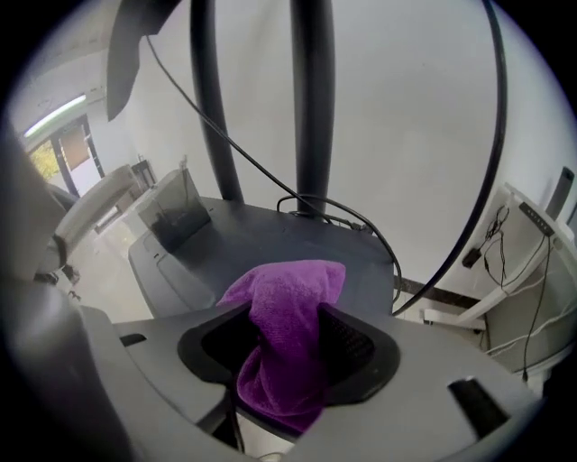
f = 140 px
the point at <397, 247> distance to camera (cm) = 54.1
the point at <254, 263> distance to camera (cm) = 16.0
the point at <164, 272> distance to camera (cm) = 15.6
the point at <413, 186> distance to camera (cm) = 36.9
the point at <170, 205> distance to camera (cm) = 16.8
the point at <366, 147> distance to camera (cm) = 38.4
